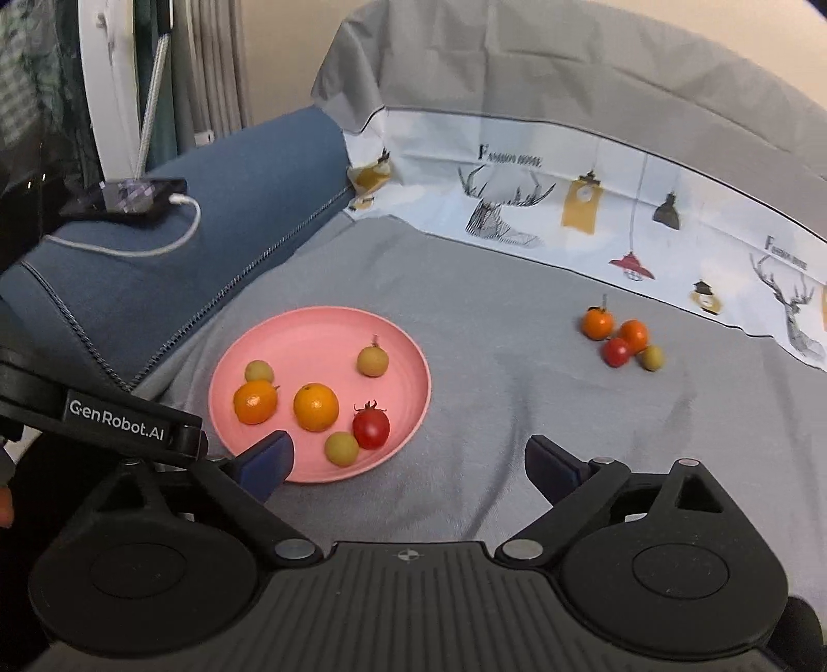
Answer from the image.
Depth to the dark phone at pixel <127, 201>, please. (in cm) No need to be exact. Depth: 29 centimeters.
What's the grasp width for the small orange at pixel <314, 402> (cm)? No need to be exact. It's about 4 centimeters across.
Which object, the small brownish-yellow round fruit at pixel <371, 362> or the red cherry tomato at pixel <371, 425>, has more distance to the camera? The small brownish-yellow round fruit.
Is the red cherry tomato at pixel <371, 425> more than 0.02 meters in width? yes
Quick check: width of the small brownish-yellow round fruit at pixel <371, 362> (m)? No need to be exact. My estimate is 0.03 meters.
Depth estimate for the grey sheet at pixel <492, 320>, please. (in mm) Somewhere near 441 millimeters.
